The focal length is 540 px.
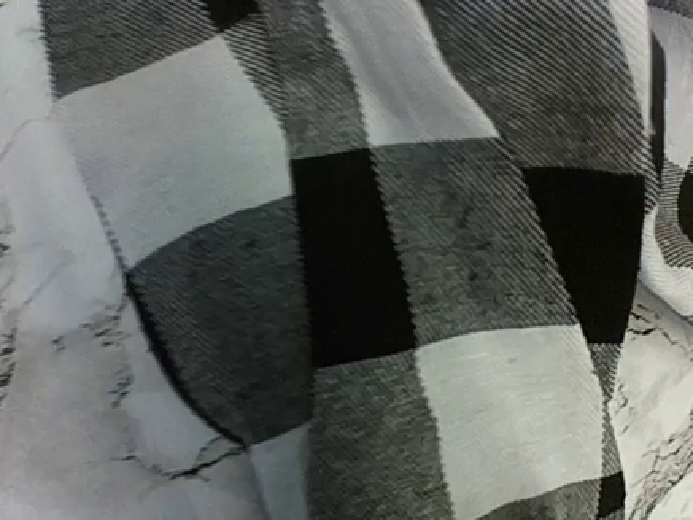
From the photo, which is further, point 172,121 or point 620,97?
point 172,121

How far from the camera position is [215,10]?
3.92 inches

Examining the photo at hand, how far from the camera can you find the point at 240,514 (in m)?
0.101

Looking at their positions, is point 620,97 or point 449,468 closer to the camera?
point 620,97

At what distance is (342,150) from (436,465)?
66mm

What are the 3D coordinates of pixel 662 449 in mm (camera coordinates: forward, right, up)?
(123, 86, -52)

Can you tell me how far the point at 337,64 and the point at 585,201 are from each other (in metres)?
0.052

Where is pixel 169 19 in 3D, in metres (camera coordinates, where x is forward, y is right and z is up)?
(0.100, -0.037, 0.050)

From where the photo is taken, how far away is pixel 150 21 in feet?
0.328

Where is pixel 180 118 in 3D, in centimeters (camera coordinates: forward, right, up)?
(10.3, -3.4, 2.9)

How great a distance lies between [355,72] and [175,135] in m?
0.038

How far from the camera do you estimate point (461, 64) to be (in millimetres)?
83

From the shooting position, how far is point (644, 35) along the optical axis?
0.213 ft

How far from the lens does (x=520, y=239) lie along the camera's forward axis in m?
0.096

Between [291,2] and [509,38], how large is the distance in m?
0.042

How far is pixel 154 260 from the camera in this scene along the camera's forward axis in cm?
10.1

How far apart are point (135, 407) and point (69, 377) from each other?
0.050 feet

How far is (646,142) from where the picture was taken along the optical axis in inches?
3.00

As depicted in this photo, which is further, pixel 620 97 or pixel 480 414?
pixel 480 414

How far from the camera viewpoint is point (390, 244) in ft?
0.336

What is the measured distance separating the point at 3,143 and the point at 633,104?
119 mm
